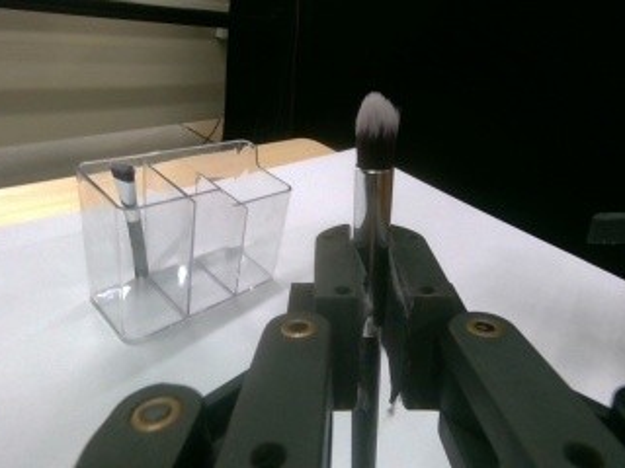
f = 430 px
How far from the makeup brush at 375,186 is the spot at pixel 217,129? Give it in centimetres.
around 202.6cm
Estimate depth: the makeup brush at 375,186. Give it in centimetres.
around 8.7cm
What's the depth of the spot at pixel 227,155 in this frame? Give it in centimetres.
around 32.2cm
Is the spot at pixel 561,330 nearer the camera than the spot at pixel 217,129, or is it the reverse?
the spot at pixel 561,330
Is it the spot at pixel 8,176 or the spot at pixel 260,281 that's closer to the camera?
the spot at pixel 260,281
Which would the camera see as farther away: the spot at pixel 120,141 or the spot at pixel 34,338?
the spot at pixel 120,141
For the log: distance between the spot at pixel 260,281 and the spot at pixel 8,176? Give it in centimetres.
around 152.8cm
